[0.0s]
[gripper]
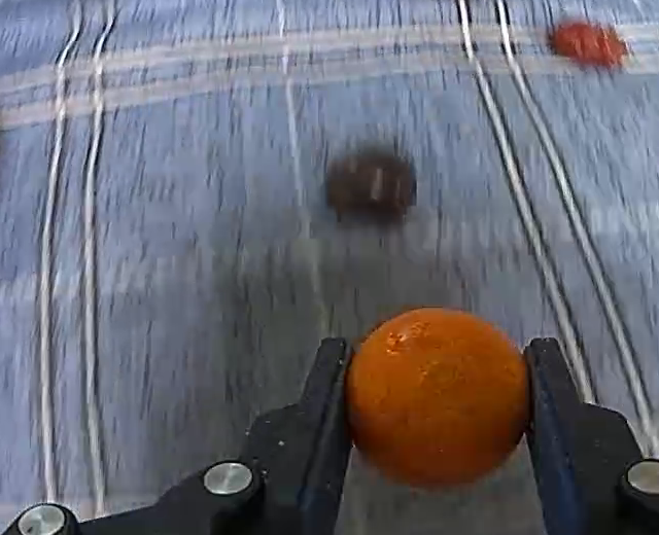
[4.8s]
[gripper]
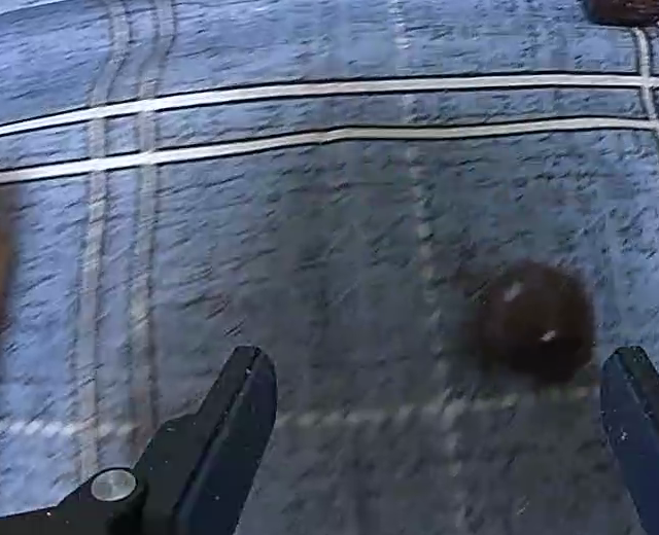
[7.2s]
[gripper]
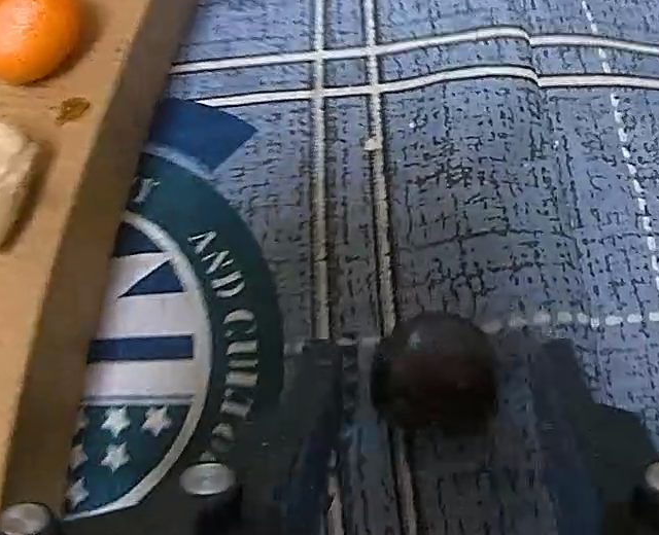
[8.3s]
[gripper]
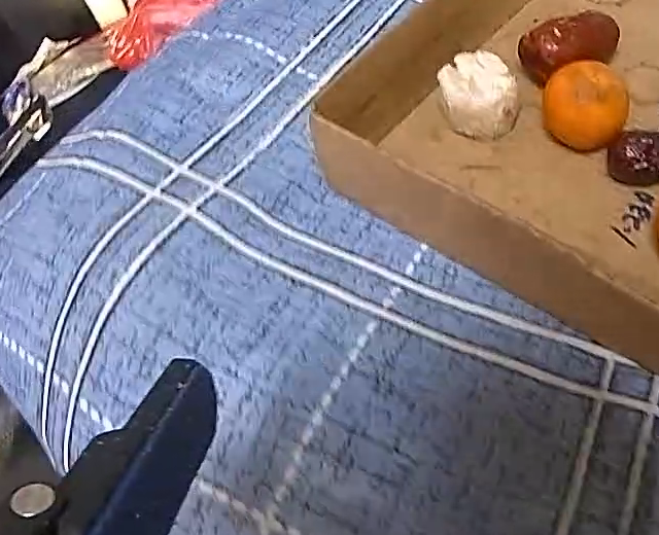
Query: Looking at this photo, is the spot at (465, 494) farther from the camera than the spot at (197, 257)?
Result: no
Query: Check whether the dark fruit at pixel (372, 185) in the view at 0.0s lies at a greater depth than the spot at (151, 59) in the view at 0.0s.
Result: no
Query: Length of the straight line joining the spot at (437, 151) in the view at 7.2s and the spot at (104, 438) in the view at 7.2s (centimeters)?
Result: roughly 11.1cm
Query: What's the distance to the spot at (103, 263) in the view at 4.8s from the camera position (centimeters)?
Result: roughly 15.7cm
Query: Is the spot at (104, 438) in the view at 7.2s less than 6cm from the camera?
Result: no
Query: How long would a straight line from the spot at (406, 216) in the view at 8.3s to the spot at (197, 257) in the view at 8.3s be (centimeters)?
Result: roughly 6.7cm
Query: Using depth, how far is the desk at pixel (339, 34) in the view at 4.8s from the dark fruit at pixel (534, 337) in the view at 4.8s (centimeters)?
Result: roughly 10.0cm
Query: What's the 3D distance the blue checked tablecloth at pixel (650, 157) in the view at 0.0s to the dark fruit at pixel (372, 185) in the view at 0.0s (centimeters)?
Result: roughly 10.3cm
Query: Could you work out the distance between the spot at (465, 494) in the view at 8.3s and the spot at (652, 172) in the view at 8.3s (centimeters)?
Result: roughly 12.2cm
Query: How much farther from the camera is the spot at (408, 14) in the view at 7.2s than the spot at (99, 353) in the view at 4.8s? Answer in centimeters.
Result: 3.1cm
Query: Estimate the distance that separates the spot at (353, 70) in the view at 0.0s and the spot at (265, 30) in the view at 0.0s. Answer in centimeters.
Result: roughly 3.9cm
